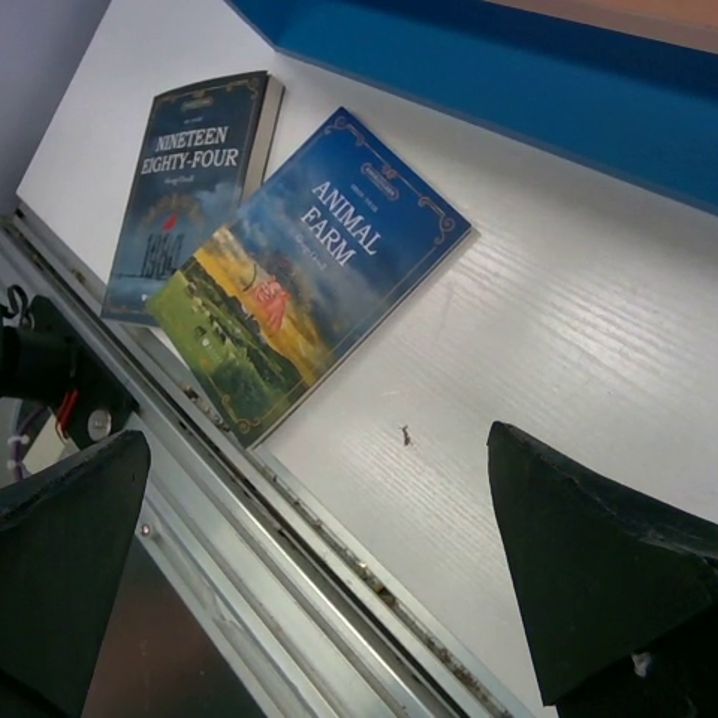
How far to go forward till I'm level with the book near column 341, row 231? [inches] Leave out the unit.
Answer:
9.4
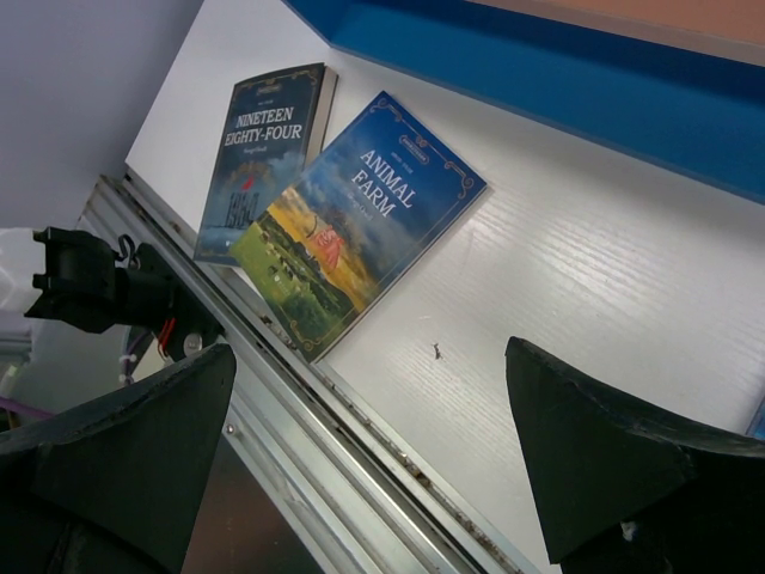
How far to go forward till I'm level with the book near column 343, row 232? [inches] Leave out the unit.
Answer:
8.6
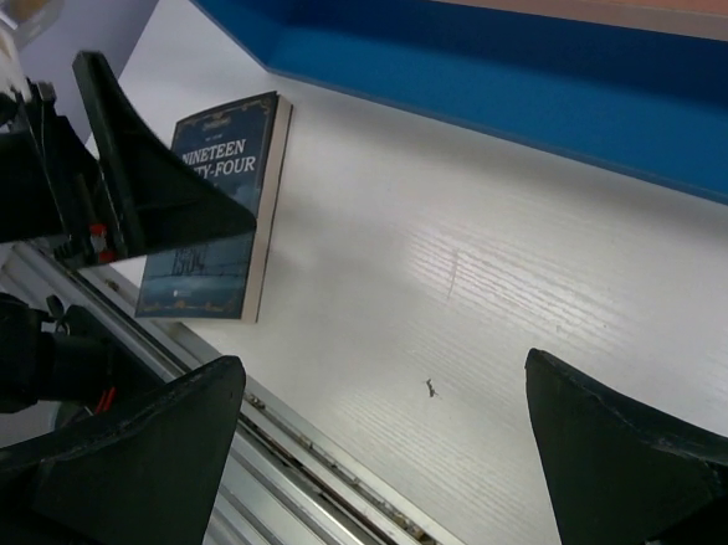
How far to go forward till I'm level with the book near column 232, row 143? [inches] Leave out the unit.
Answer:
12.5
